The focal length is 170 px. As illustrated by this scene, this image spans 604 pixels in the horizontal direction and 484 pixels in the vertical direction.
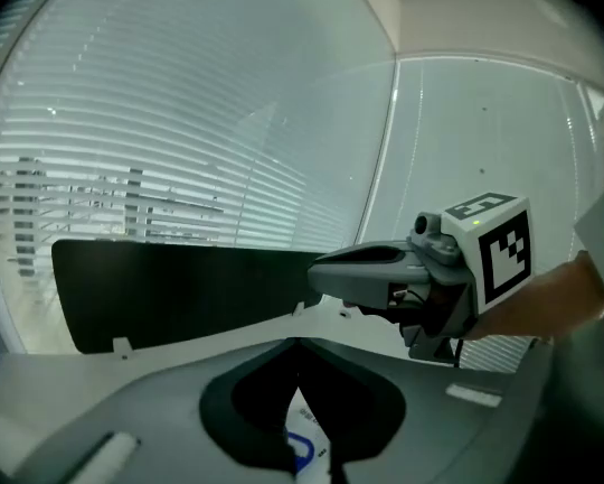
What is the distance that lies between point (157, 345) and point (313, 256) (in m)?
0.500

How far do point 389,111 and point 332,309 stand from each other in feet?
3.445

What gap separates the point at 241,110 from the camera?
0.968ft

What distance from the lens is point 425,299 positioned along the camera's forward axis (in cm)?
9.5

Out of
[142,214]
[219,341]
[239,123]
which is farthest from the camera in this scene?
[219,341]

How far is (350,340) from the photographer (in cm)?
51.1

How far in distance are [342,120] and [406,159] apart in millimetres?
409

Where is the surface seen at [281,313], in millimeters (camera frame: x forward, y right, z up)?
(531, -69, -238)

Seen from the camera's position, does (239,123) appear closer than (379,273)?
No

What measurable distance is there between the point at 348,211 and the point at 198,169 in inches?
22.83

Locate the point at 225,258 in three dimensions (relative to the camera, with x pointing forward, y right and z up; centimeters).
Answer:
(33.8, -16.3, -3.3)

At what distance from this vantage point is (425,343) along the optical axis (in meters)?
0.105

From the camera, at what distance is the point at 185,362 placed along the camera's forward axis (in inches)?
10.41

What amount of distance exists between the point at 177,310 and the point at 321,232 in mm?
497

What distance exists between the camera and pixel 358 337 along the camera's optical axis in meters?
0.533

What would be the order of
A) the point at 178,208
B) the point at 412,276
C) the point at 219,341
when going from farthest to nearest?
the point at 219,341 → the point at 178,208 → the point at 412,276

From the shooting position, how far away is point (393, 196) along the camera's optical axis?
2.474 feet

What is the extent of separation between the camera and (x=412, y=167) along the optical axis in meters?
0.693

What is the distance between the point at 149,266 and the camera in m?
0.232

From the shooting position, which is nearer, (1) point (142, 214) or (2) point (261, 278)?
(1) point (142, 214)

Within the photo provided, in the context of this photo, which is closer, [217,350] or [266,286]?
[217,350]

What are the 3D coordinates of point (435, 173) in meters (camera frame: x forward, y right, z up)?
(0.624, 0.594, 0.319)

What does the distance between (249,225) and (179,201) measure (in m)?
0.163
